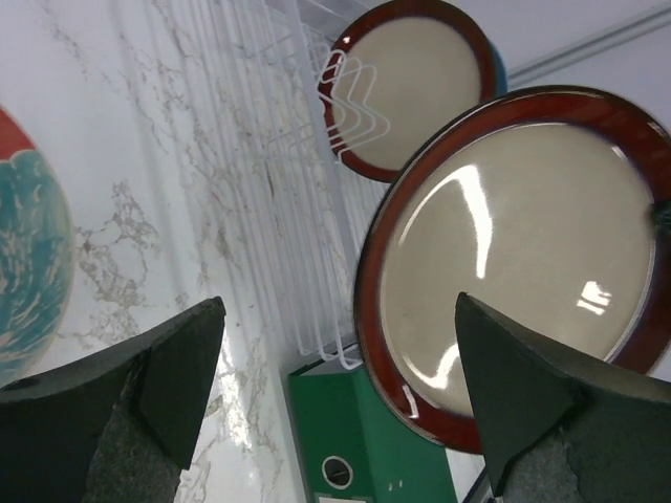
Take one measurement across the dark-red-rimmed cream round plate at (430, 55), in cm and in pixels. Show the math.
Actual span ≈ 19.4 cm
Opposite edges: (331, 136), (471, 20)
Span in the image = √((471 - 331)² + (136 - 20)²) = 182 px
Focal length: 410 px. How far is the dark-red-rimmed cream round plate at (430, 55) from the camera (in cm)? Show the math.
Distance from the camera = focal length · actual span / span in the image = 410 · 19.4 / 182 = 43.7 cm
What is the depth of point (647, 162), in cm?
21.8
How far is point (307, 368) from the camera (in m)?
0.402
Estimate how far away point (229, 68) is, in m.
0.407
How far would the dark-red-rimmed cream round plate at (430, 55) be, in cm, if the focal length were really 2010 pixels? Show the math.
Distance from the camera = focal length · actual span / span in the image = 2010 · 19.4 / 182 = 214.3 cm
